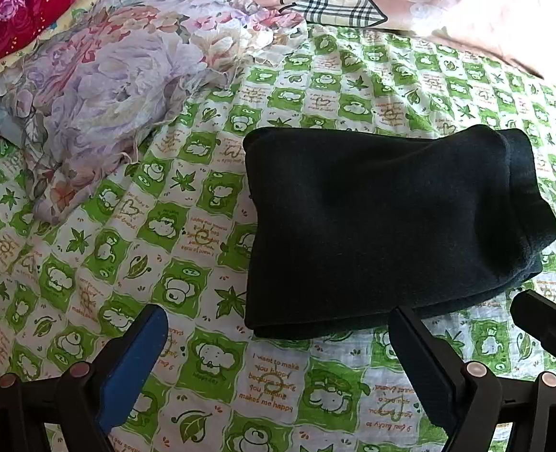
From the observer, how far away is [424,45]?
1.152 ft

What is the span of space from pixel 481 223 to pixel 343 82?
24.9 cm

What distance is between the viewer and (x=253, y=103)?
31.6 centimetres

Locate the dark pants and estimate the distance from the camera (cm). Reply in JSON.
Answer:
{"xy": [385, 229], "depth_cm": 16.6}

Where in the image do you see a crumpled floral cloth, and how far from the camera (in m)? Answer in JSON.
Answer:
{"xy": [106, 86], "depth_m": 0.256}

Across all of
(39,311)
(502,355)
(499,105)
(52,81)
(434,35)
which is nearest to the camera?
(502,355)

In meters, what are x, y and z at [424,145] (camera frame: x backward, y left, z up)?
(-0.191, -0.108, 0.059)

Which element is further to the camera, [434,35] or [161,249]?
[434,35]

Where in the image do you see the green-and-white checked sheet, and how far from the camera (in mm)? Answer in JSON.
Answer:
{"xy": [198, 383], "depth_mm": 167}

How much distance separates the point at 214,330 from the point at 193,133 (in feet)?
0.693

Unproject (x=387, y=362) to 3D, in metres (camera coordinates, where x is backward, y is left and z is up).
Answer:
(-0.169, -0.072, -0.089)

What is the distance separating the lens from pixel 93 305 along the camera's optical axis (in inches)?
7.62

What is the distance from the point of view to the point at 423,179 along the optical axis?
6.87 inches

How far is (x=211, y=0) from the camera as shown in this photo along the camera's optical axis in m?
0.356

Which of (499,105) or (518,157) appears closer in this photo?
(518,157)

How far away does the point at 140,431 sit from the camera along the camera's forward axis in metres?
0.143

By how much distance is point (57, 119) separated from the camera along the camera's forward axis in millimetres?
242

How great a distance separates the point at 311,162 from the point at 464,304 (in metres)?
0.139

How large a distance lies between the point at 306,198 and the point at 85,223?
0.207 meters

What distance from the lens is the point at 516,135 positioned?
16.7 cm
